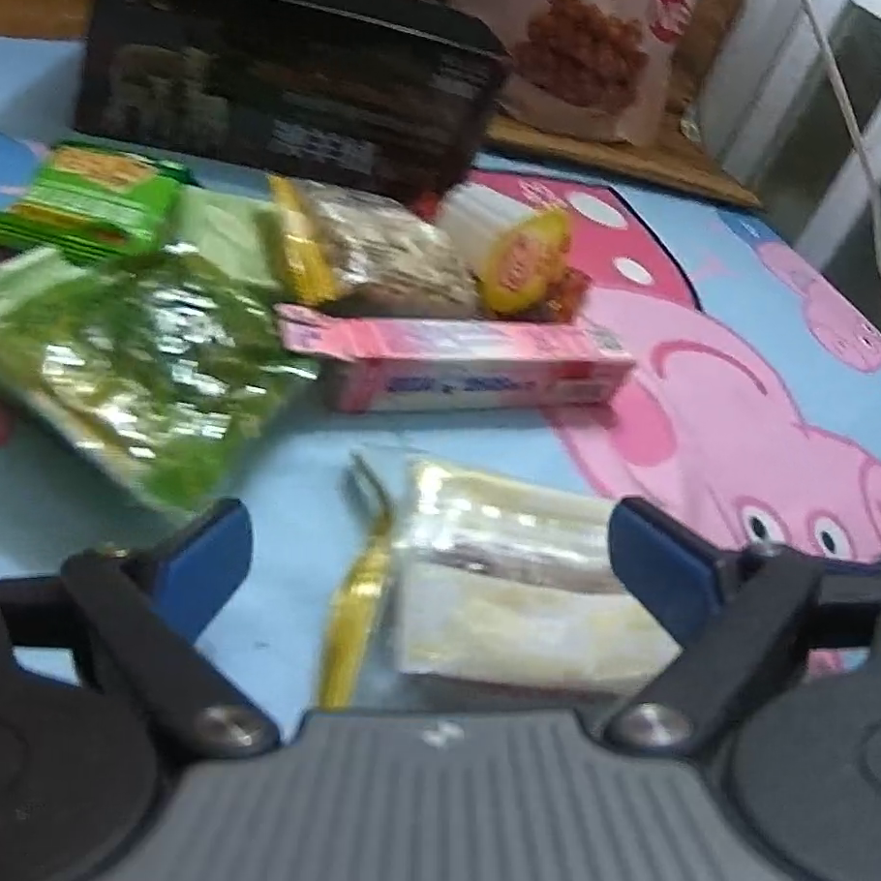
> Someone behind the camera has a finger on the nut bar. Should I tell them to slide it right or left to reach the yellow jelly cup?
Right
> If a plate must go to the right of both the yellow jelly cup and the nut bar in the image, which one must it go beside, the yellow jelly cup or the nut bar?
The yellow jelly cup
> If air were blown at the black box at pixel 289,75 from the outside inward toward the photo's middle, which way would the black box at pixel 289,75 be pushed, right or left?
Right
